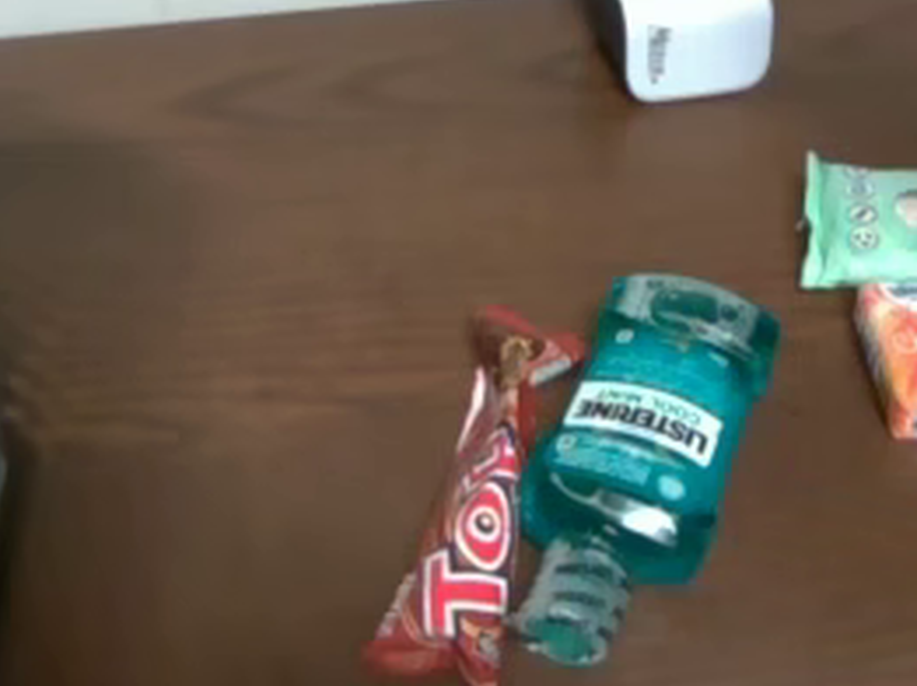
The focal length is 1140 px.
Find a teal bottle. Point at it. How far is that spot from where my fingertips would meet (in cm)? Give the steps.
Where the fingertips would meet: pixel (512, 611), depth ≈ 9.5 cm
Teal bottle: pixel (628, 470), depth ≈ 40.5 cm
Ahead = object depth − fingertip depth = 40.5 − 9.5 = 31.0 cm
Right of the fingertips ≈ 3.8 cm
Down from the fingertips ≈ 5.9 cm
Distance = √(ahead² + right² + down²) = √(31.0² + 3.8² + 5.9²) = 31.8 cm
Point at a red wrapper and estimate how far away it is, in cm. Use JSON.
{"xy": [439, 628], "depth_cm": 37.7}
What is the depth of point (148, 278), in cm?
53.7
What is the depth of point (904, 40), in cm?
71.5
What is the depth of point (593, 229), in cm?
57.1
